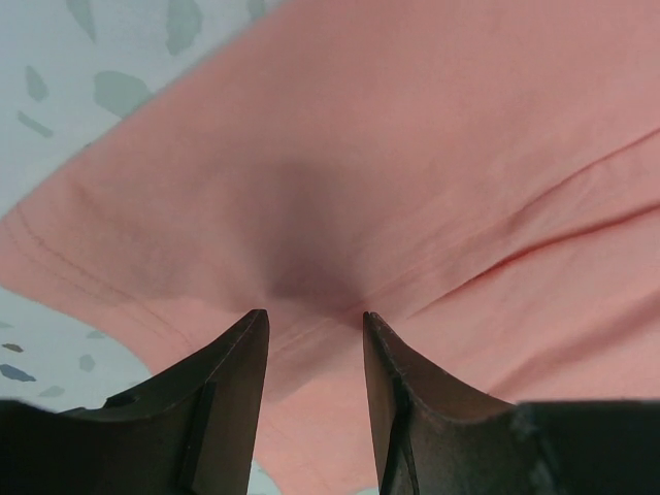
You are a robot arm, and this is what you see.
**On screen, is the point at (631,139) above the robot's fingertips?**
Yes.

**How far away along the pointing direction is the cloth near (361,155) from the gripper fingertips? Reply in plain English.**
Depth-wise, along the approach, the cloth near (361,155) lies in front of the fingers by 0.032 m.

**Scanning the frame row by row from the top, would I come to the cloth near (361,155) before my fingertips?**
Yes.

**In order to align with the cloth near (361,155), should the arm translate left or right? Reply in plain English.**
For alignment with the cloth near (361,155), the direction of travel is right.

